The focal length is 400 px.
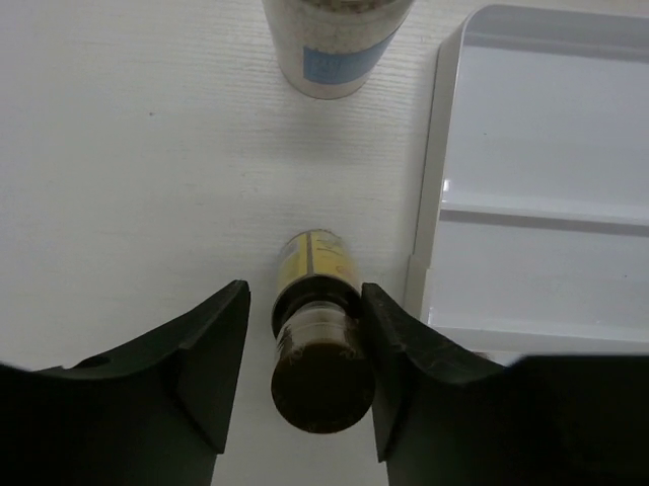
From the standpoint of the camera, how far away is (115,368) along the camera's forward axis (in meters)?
0.069

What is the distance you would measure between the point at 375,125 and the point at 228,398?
7.03 inches

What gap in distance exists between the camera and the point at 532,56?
229 millimetres

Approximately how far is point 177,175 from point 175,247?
0.045 meters

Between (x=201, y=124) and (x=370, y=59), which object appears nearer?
(x=370, y=59)

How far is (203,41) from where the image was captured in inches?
8.97

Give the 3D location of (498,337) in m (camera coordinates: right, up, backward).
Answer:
(0.118, -0.059, -0.258)

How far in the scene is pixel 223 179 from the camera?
0.242 m

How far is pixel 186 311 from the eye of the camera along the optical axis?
25.7 centimetres

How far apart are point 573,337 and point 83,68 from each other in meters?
0.347

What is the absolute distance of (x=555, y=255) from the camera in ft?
0.819

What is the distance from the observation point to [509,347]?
0.259 metres

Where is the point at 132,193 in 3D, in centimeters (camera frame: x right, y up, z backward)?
(-11.3, 3.3, -24.3)

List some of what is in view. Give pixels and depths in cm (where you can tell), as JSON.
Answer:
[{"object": "white tray", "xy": [537, 152], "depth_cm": 23.9}, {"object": "tiny yellow dark-capped bottle", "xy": [316, 344], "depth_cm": 10.2}, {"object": "blue band", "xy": [337, 67]}]

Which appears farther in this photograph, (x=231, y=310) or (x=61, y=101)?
(x=61, y=101)

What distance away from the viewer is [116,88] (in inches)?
9.12

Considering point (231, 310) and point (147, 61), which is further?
point (147, 61)

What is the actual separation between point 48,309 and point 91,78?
0.484 feet
